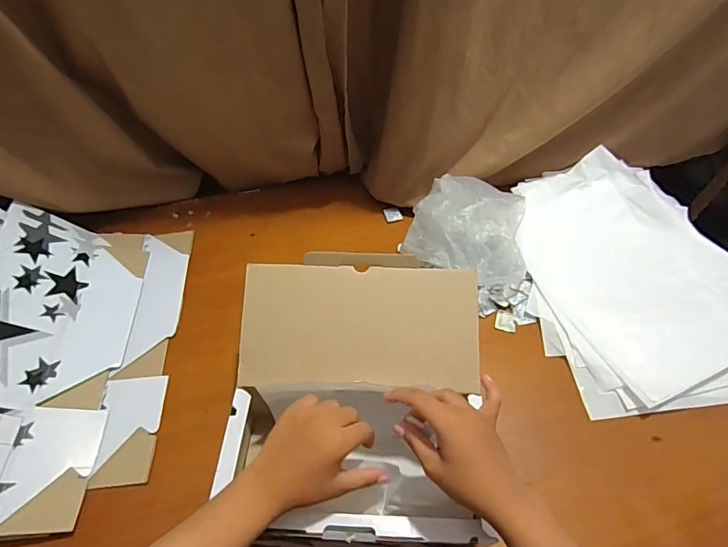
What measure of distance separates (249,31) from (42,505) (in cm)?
63.2

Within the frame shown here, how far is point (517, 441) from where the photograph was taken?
22.02 inches

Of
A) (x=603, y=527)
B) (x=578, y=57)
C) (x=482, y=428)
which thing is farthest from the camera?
(x=578, y=57)

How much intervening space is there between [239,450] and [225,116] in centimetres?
47.6

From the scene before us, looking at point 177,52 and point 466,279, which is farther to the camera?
point 177,52

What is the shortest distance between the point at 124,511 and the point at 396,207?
604 millimetres

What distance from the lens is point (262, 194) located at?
0.864 meters

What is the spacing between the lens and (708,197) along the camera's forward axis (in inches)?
42.69

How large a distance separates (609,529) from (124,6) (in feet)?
2.638

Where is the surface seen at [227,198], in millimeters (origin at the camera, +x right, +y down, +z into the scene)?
(-265, -145, 857)

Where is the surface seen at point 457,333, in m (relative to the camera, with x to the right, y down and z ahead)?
(0.109, 0.070, 0.515)

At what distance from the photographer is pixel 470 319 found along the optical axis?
515 millimetres

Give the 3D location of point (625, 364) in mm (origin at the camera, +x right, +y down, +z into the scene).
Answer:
(382, 133, 647)

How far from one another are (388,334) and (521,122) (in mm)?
439

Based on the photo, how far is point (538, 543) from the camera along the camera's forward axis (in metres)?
0.330

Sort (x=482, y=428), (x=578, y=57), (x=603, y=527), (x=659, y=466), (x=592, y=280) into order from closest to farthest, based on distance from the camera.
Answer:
(x=482, y=428), (x=603, y=527), (x=659, y=466), (x=578, y=57), (x=592, y=280)

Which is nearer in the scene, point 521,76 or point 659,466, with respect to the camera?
point 659,466

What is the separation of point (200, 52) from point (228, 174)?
0.256 meters

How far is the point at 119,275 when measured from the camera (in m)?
0.713

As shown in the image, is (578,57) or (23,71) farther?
(578,57)

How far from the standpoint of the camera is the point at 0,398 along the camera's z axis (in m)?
0.537

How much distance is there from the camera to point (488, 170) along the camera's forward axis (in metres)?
0.773

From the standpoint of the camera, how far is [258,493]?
1.213 feet
